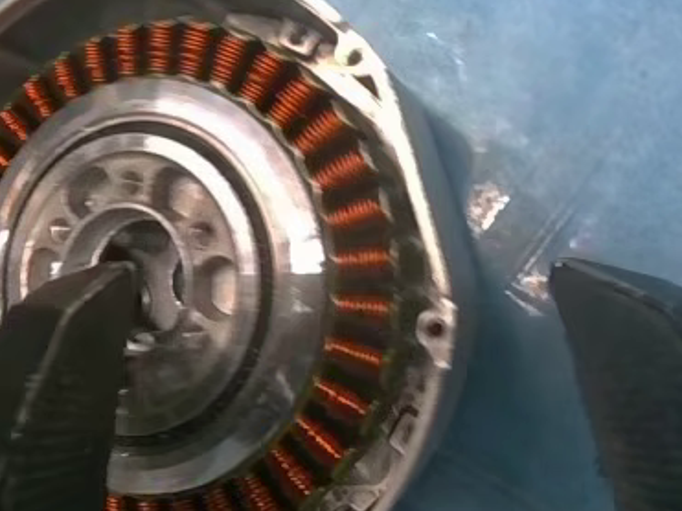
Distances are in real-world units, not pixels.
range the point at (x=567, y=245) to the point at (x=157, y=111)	63 mm.
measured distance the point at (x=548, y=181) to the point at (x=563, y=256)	11 mm.
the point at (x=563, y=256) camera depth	107 mm.
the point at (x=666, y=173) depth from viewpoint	103 mm.
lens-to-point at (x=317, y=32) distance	99 mm.
